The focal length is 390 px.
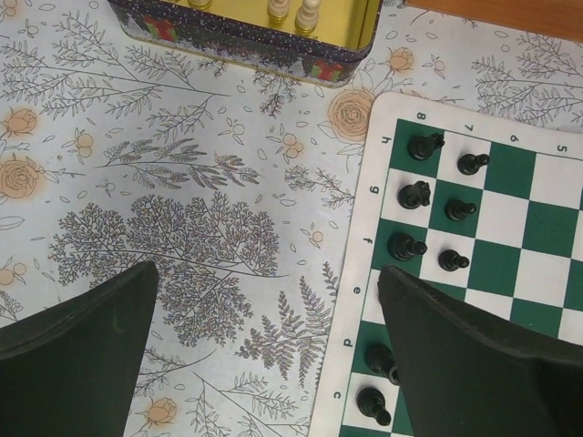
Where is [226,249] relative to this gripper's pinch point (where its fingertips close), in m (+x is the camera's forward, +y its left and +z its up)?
(0.122, 0.037, -0.001)

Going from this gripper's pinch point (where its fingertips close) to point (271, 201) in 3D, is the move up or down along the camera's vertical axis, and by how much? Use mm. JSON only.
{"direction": "up", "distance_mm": 32}

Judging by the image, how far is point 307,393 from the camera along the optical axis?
0.891 ft

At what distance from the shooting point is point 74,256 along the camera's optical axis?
258mm

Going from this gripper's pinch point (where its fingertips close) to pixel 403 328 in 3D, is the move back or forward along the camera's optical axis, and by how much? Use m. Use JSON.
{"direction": "back", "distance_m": 0.024}

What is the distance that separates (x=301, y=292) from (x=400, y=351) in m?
0.151

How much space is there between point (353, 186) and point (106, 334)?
21.2cm

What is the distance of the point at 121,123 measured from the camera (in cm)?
26.7

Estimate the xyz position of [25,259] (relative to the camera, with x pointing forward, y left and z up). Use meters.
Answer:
(0.254, 0.179, -0.028)

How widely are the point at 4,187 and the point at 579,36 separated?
43.1cm

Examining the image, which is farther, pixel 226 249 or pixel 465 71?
pixel 465 71

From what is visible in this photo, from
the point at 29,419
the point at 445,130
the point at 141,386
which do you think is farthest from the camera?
the point at 445,130

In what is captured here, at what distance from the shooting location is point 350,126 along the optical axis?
286 millimetres

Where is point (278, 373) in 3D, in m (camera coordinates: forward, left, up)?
(0.270, 0.009, -0.108)

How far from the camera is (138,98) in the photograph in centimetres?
26.9

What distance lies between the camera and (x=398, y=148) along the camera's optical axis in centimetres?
28.8

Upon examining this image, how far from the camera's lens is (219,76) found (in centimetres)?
27.7

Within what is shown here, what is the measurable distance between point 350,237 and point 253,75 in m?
0.134

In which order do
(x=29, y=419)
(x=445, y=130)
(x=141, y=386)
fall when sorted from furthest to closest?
(x=445, y=130) > (x=141, y=386) > (x=29, y=419)

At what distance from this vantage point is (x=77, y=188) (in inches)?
10.27

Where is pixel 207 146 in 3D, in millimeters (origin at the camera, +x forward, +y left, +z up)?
(273, 59, 51)

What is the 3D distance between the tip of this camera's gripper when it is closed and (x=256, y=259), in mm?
125

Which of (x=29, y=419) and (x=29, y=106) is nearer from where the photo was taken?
(x=29, y=419)

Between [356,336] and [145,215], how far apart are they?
0.557ft

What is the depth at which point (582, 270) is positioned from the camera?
30.0 cm

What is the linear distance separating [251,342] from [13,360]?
0.706ft

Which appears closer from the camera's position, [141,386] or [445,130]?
[141,386]
